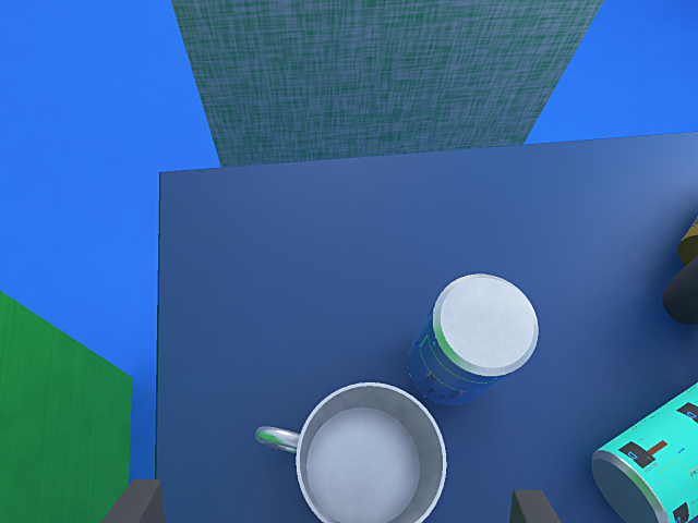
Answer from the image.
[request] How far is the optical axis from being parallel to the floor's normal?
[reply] 23°
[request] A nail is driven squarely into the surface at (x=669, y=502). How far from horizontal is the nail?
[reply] 72°
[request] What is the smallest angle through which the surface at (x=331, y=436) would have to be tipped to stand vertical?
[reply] 90°
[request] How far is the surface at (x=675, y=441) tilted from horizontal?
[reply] 29°
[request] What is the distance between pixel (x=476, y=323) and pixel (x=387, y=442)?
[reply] 140 mm
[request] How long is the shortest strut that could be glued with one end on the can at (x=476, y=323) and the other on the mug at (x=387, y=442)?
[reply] 23 mm
